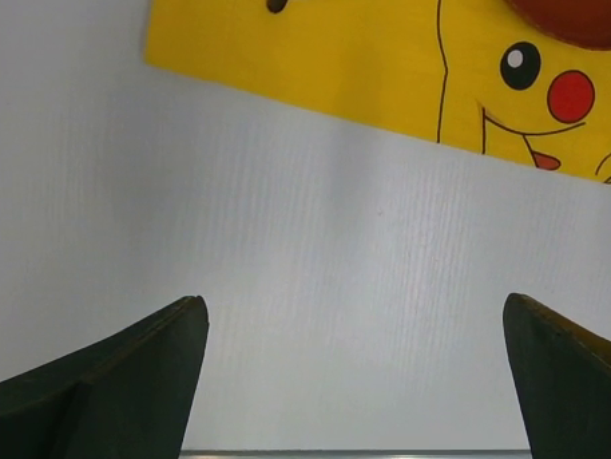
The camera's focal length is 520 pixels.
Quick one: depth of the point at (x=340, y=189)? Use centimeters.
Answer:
32.4 centimeters, roughly.
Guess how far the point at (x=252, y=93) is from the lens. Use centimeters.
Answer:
About 30.6 centimeters.
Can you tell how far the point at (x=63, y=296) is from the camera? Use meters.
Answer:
About 0.311 meters.
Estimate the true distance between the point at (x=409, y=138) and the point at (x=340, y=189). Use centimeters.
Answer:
They're about 5.4 centimeters apart.
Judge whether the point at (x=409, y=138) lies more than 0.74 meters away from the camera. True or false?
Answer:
False
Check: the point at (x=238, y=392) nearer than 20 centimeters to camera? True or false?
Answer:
False
